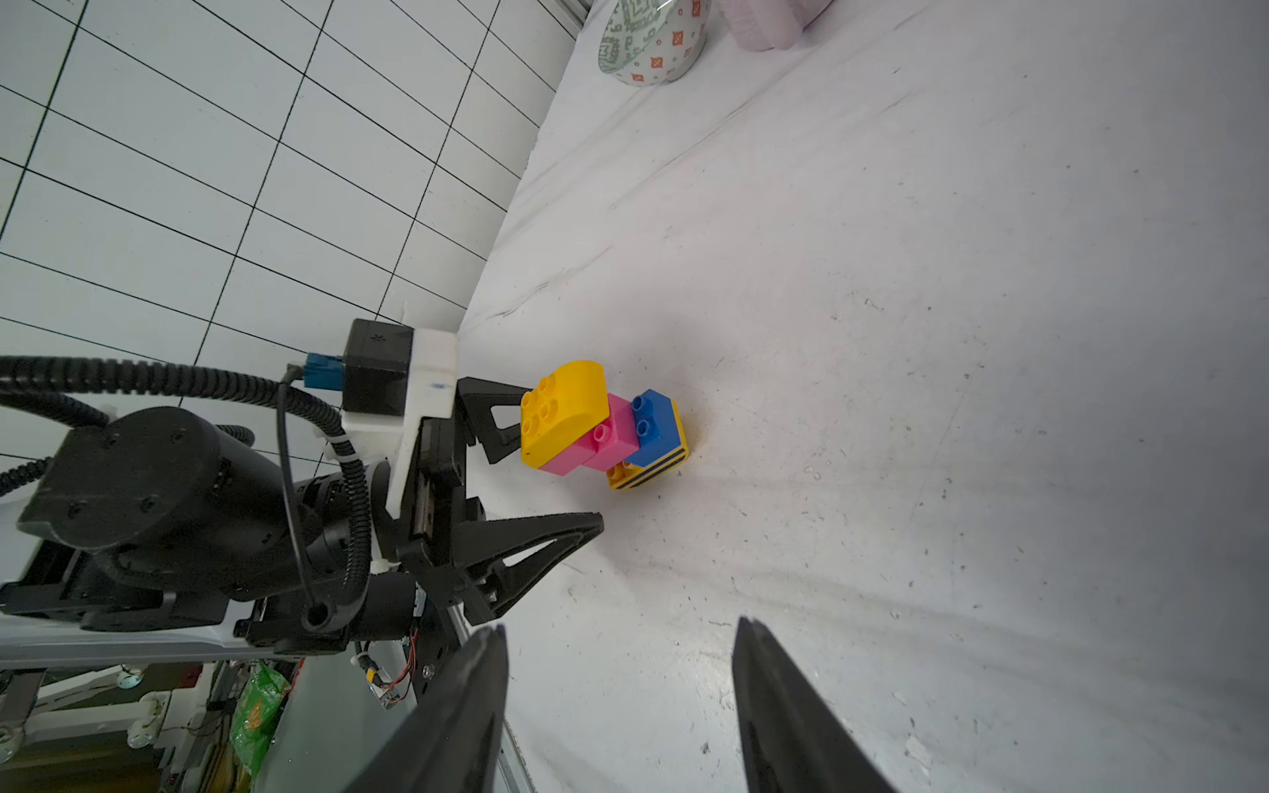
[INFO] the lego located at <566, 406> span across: 4 centimetres.
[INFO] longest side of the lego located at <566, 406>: 5 centimetres.
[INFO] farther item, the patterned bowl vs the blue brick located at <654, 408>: The patterned bowl.
